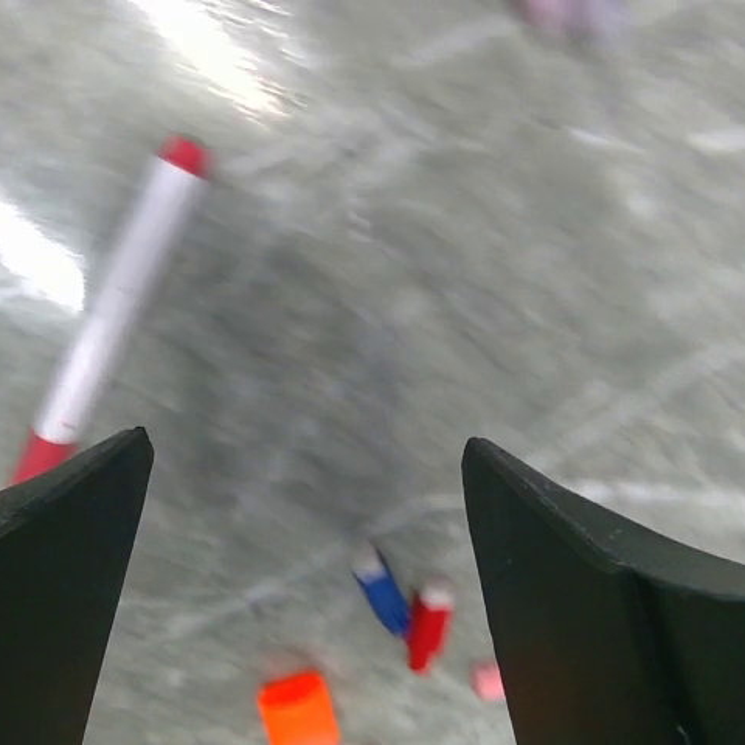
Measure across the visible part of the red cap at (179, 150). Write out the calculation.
Actual size ≈ 1.3 cm
Opposite edges: (164, 143), (207, 165)
Size in the image = √((207 - 164)² + (165 - 143)²) = 48 px
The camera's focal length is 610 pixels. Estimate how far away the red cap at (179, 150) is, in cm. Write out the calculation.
Depth = focal length × actual size / size in the image = 610 × 1.3 / 48 = 16.5 cm
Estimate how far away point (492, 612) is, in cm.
12.4
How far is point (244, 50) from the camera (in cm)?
16.1
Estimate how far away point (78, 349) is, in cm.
17.4
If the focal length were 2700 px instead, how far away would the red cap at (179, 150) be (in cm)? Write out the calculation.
Depth = focal length × actual size / size in the image = 2700 × 1.3 / 48 = 73.1 cm
